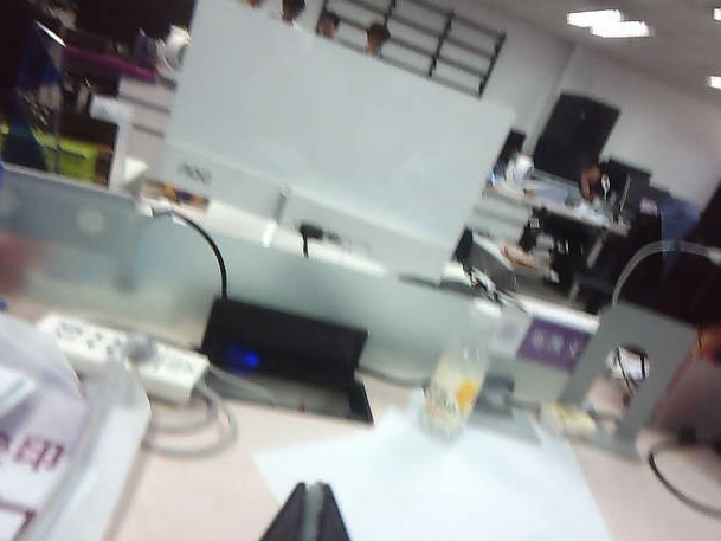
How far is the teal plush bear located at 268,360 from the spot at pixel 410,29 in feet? I can't answer that: there isn't a teal plush bear in the photo.
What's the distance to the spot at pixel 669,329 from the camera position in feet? 2.7 ft.
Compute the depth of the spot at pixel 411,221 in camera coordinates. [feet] 3.0 ft.
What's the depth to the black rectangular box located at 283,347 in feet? 2.5 ft.
